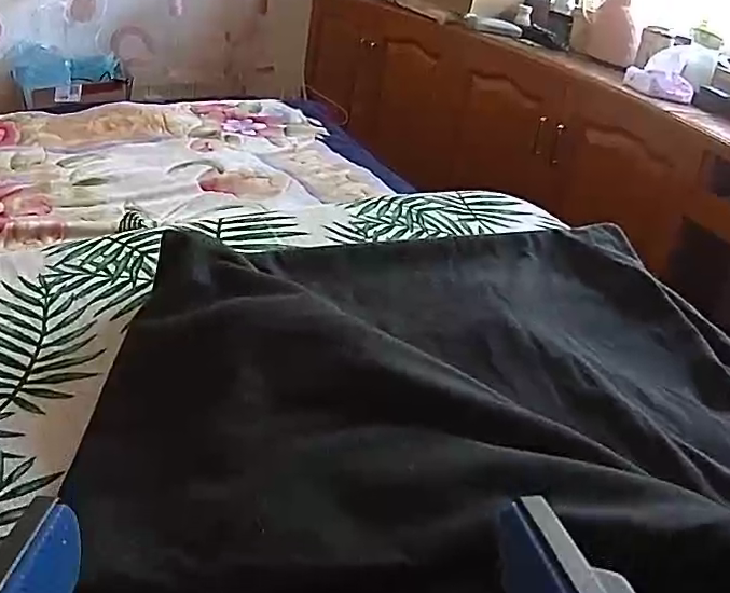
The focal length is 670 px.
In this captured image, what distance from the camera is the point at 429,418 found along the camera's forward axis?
0.242m

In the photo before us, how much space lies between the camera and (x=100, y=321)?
0.292 m

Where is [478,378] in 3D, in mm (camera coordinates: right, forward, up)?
(51, 294, -36)

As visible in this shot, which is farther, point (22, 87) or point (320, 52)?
point (320, 52)

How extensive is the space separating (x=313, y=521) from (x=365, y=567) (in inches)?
0.92

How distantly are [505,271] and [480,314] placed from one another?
1.95 inches

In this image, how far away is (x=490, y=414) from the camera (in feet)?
0.802

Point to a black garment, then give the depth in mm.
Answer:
(411, 391), 247 mm

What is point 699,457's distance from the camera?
0.272 m

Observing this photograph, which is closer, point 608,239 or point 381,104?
point 608,239

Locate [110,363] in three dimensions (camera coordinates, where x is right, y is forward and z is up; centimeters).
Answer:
(-10.7, 26.8, -2.8)

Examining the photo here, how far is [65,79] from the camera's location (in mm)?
1630

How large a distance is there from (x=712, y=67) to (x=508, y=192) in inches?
24.90

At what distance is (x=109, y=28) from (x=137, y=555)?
193.2cm

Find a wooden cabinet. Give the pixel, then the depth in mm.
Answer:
[573, 133], 1458 mm

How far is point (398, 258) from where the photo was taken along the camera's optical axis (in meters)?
0.371

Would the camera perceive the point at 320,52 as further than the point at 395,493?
Yes

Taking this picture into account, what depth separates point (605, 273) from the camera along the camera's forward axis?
393 millimetres

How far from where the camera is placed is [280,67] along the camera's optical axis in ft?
7.059
